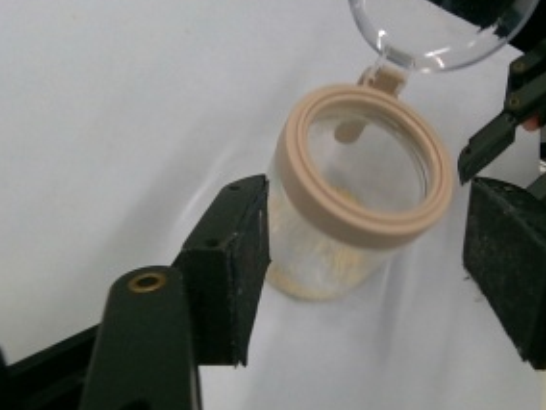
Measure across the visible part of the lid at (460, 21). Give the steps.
Physical span ≈ 7.1 cm
Opposite edges: (356, 21), (523, 21)
Apparent span = 523 - 356 = 167 px
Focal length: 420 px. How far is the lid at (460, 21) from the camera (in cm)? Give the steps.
Distance = focal length × physical span / apparent span = 420 × 7.1 / 167 = 17.9 cm
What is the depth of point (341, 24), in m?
0.374
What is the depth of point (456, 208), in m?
0.314
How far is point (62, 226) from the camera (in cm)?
21.6
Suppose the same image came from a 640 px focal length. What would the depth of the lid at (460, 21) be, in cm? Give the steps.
Distance = focal length × physical span / apparent span = 640 × 7.1 / 167 = 27.2 cm
